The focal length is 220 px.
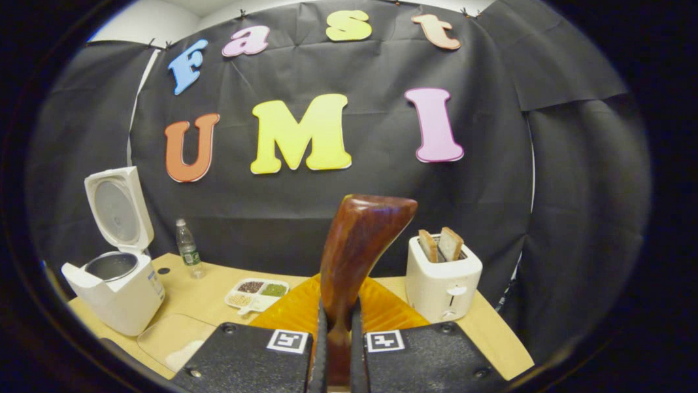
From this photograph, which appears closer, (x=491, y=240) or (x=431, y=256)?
(x=431, y=256)

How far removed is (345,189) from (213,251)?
628mm

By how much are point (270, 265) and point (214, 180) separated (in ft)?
1.400

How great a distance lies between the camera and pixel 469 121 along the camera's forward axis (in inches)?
24.64

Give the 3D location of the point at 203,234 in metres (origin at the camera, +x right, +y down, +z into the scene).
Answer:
(-0.601, 0.185, 0.706)

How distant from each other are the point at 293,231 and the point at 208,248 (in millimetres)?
416

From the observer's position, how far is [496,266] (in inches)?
27.52

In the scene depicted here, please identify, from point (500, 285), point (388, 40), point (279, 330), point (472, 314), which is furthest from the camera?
point (500, 285)

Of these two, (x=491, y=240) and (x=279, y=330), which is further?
(x=491, y=240)

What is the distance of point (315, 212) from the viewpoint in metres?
0.687

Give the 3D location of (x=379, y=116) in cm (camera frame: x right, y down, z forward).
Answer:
(10.6, -30.7, 65.7)

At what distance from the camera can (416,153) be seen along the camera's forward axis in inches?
25.52

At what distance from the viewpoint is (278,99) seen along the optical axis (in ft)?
2.207

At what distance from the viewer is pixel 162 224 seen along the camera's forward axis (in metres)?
0.695

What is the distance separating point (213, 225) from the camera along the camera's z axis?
0.703 metres

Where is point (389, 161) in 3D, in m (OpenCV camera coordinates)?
(0.131, -0.128, 0.661)

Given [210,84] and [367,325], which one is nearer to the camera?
[367,325]

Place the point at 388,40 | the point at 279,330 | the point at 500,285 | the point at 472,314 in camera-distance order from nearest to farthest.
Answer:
the point at 279,330
the point at 472,314
the point at 388,40
the point at 500,285

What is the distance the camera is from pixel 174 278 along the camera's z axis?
47.8 cm

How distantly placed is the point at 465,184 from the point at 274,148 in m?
0.687

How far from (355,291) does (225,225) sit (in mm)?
783

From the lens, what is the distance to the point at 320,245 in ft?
2.283

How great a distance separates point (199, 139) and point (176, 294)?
67.0 centimetres
